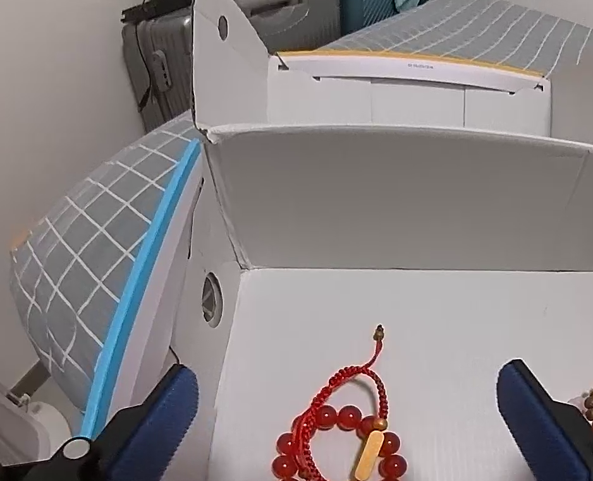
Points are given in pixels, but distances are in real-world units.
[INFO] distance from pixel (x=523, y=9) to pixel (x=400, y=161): 109.7 cm
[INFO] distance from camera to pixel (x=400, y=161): 21.6 cm
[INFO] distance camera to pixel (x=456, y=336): 24.0 cm
